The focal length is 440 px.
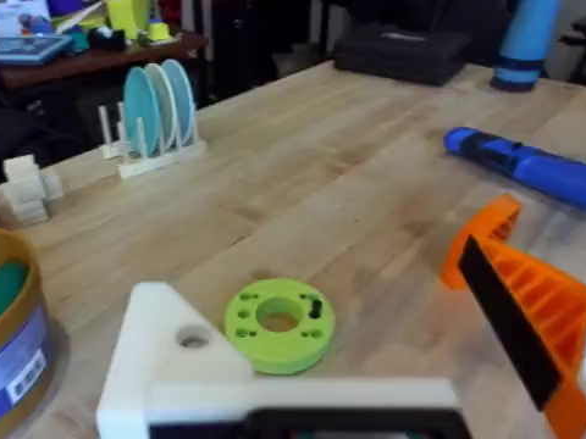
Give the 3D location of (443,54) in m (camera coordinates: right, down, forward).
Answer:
(0.264, -0.292, 0.814)

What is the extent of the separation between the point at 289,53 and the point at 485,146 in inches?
82.84

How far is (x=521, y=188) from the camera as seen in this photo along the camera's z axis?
0.561 meters

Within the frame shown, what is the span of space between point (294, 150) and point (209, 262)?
25.9 cm

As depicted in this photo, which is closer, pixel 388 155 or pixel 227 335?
pixel 227 335

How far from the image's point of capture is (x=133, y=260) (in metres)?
0.437

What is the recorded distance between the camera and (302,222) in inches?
19.45

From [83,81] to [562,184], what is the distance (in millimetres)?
1507

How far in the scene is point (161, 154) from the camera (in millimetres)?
586

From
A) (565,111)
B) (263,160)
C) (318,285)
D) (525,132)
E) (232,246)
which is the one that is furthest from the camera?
(565,111)

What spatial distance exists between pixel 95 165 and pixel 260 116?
0.276 m

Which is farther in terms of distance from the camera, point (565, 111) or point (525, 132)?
point (565, 111)

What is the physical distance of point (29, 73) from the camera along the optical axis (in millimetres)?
1246

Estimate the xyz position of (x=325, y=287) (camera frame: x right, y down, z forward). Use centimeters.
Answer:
(2.9, 6.2, 41.3)

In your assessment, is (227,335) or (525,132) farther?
(525,132)

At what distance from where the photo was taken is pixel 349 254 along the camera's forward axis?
45.3 centimetres

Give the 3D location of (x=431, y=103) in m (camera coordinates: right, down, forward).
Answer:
(0.234, -0.198, 0.781)

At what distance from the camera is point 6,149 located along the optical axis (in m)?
1.607

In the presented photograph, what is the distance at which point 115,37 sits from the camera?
4.568 feet

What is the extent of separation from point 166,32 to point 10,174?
1229 millimetres

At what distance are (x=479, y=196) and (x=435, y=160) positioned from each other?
0.094 metres

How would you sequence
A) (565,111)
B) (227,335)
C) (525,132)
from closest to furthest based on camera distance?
(227,335) < (525,132) < (565,111)

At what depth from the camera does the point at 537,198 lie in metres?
0.544
